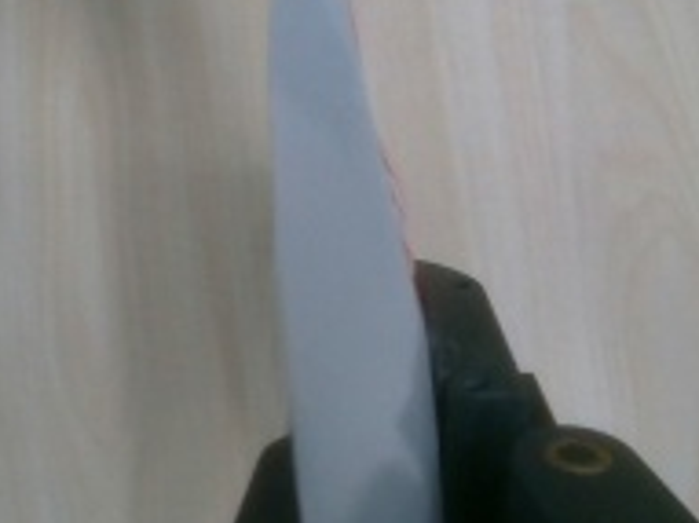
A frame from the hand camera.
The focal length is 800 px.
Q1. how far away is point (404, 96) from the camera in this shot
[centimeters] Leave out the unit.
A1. 28.4

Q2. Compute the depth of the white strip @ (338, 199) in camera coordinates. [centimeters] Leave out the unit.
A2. 8.2

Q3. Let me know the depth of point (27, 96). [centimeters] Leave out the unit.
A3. 28.1

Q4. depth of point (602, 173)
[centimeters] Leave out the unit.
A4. 28.1

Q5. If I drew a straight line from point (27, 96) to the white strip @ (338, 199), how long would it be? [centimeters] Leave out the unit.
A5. 23.5

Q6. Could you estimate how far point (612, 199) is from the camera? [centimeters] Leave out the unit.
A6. 28.0

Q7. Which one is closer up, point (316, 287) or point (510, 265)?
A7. point (316, 287)

